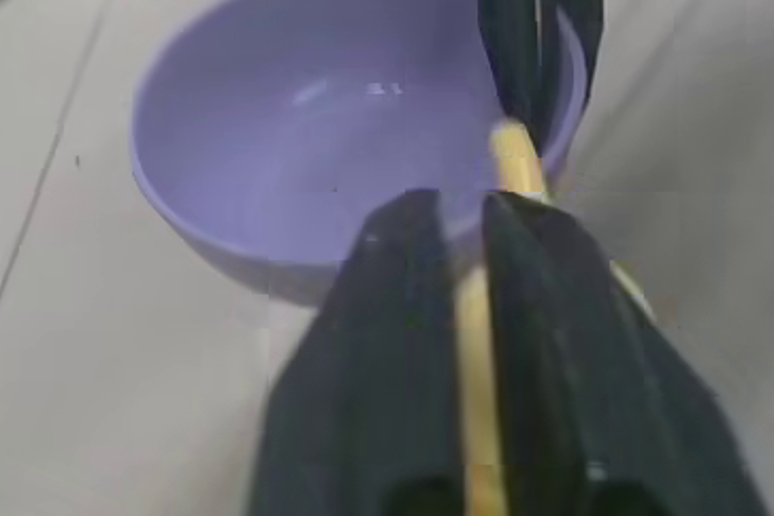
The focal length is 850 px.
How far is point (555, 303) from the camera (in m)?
0.069
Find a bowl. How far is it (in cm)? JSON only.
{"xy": [331, 92], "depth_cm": 25.2}
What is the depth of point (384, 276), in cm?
7.3
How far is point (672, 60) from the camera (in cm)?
42.3
